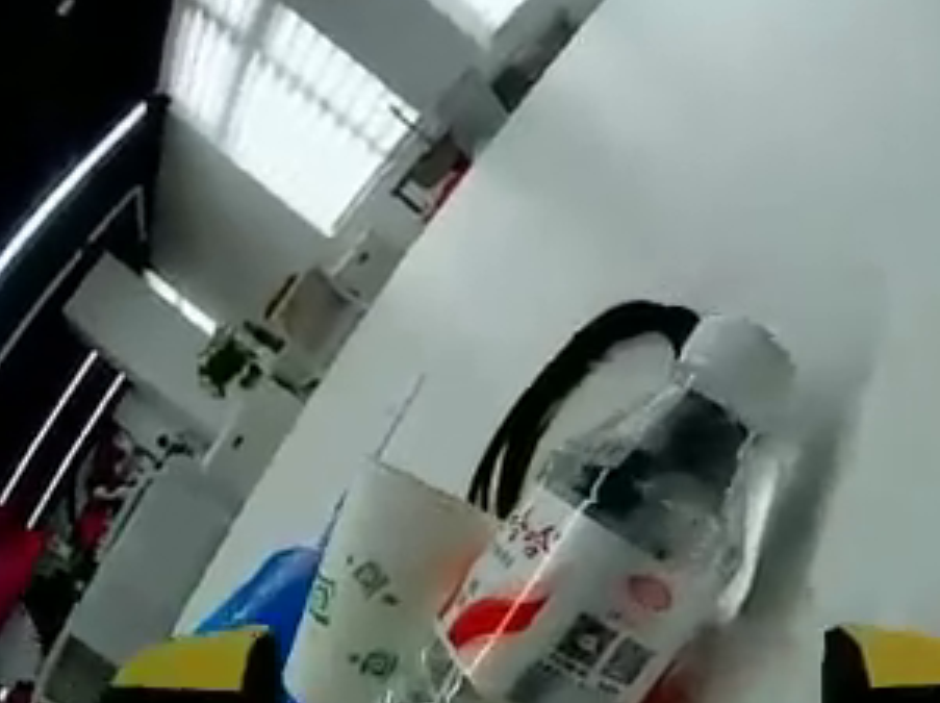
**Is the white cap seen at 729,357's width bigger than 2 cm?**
yep

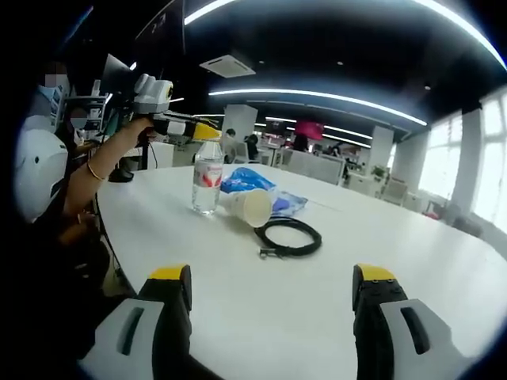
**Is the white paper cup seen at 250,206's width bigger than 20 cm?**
nope

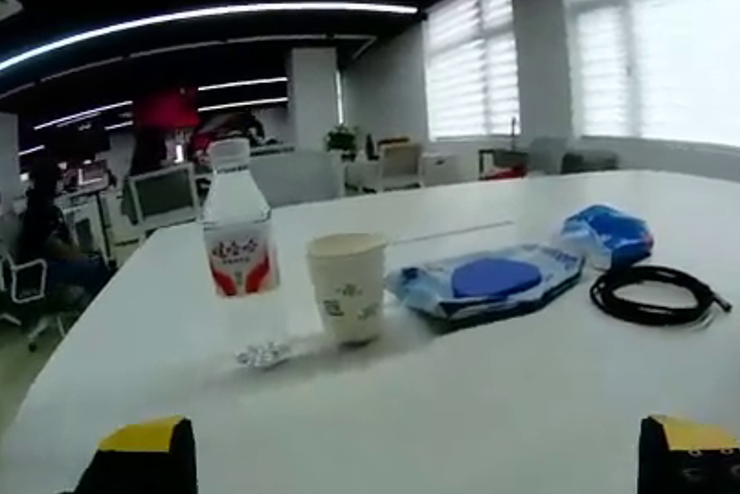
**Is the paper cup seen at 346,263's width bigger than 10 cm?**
nope

